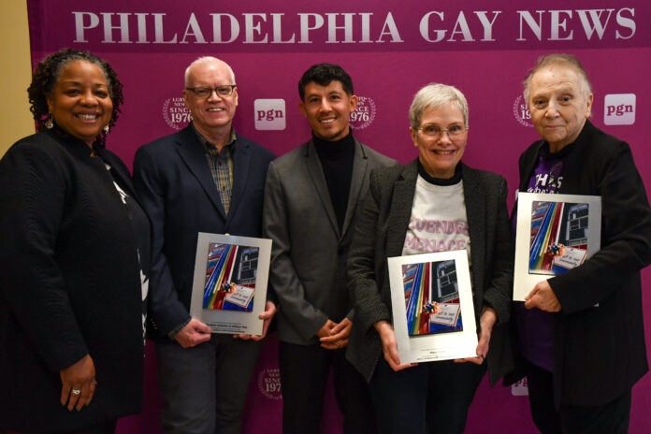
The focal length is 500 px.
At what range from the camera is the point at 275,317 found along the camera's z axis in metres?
2.52

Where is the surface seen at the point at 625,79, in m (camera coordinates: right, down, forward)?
(1.65, -0.75, 2.73)

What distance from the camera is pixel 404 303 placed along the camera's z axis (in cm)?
182

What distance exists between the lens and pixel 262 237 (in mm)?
2365

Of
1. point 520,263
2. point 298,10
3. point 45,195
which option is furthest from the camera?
point 298,10

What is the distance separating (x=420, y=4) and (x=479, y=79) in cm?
52

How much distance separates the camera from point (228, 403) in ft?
8.04

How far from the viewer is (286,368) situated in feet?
7.63

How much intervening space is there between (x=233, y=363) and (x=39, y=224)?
1.20 m

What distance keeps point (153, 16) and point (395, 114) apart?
141 centimetres

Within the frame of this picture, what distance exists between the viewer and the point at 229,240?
86.2 inches

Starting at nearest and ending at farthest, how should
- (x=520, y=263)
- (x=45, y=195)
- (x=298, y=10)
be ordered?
(x=45, y=195), (x=520, y=263), (x=298, y=10)

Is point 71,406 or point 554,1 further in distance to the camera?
point 554,1

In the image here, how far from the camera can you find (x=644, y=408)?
2.89 metres

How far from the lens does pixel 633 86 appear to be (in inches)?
107

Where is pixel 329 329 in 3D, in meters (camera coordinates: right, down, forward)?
(0.02, 0.50, 2.21)

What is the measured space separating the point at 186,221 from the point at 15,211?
79cm

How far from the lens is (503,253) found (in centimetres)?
192

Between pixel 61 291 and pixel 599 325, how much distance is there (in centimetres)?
187

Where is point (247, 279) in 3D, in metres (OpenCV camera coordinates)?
(-0.35, 0.28, 2.22)

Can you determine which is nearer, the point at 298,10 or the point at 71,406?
the point at 71,406

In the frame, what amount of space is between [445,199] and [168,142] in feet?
4.23

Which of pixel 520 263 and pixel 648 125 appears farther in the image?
pixel 648 125
